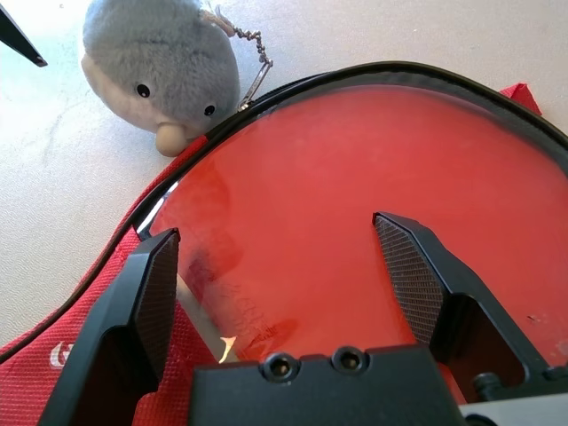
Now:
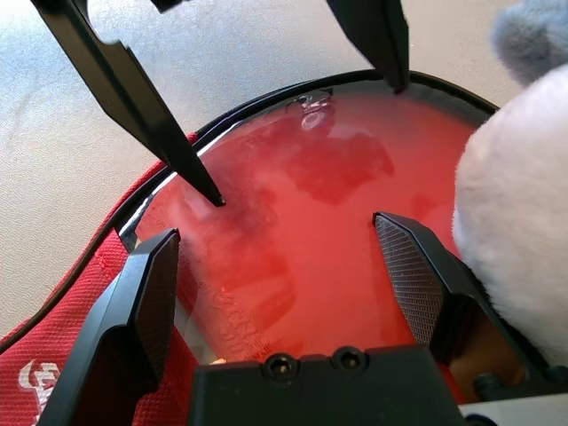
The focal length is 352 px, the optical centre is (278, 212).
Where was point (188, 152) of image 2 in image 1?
moved
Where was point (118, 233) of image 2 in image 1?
[136, 230]
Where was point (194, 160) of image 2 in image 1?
moved
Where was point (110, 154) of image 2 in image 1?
[130, 162]
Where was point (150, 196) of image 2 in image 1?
[165, 196]
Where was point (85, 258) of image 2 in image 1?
[108, 254]
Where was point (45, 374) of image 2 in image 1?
hidden
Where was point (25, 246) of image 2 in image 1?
[57, 247]
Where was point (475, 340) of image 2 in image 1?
on the gripper
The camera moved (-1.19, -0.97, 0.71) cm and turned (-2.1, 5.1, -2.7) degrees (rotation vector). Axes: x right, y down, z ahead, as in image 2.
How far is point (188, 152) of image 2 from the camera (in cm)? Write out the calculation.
Same point in image 1: it moved, so can't triangulate
Depth ≈ 12.8 cm
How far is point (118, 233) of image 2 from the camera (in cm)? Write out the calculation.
Same point in image 1: (136, 230)
Lens distortion: small
Without the rotation = (136, 230) rotated by (2.1, -5.1, 2.7) degrees = (98, 210)
Shift in y = 210 - 233 = -23 px
Pixels from centre = 210 - 212 = -2 px
Depth = (focal length * move down - pixels from centre * move ahead) / shift = (352 * (-0.97) - (-2) * 0.71) / (-23) = (-341.44 - (-1.42)) / (-23) = -340.02 / (-23) = 14.8 cm
